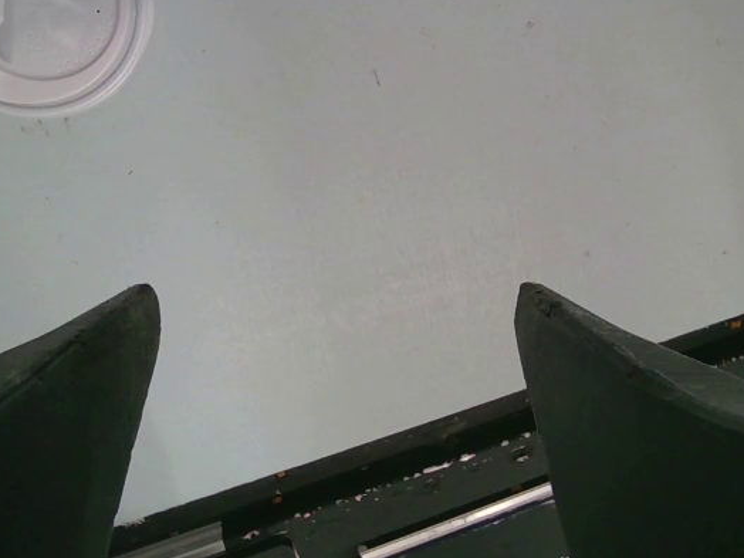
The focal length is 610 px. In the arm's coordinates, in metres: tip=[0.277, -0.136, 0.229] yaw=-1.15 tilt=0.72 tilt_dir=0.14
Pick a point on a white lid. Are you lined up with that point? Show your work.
White lid: at (23, 0)
Going straight down, the gripper lands at: (252, 182)
Error right in the image ≈ -0.092 m
Error up in the image ≈ 0.085 m
Image right, in the arm's axes = (cos(yaw), sin(yaw)) = (cos(-1.15), sin(-1.15)) = (0.408, -0.913)
Image up, in the arm's axes = (-sin(yaw), cos(yaw)) = (0.913, 0.408)
Move = error right × image right + error up × image up = -0.092 × (0.408, -0.913) + 0.085 × (0.913, 0.408) = (0.040, 0.119) m
New position = tip + move = (0.277, -0.136) + (0.040, 0.119) = (0.317, -0.017) m
Length of the move = √(0.040² + 0.119²) = 0.126 m
Lined up (within 0.02 m)? 0.126 ≥ 0.02, so no
